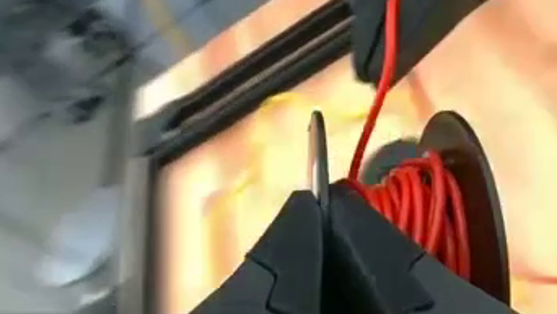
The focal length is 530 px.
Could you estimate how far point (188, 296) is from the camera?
0.477m

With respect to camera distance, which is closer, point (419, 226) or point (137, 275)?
point (419, 226)

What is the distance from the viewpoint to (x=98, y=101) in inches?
101.57

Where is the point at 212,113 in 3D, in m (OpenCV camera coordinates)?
(-0.074, -0.050, 0.585)

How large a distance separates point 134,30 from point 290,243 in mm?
2947

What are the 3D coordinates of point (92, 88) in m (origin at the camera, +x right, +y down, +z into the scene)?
(-0.915, -0.337, 2.558)

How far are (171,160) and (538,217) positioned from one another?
1.294 ft

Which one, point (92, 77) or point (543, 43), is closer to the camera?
point (543, 43)

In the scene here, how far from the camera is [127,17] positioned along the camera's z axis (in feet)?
9.667

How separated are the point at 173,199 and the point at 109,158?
1.749 meters

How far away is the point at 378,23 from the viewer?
134 millimetres

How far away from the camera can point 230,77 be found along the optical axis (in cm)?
60.0

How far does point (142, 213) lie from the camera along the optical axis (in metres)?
0.557

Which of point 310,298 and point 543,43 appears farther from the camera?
point 543,43

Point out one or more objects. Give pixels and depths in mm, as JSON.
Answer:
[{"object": "small round black reel", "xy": [464, 210], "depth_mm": 115}]

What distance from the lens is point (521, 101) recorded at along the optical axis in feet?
1.281

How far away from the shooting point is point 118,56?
274.6 cm

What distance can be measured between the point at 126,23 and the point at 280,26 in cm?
251.9
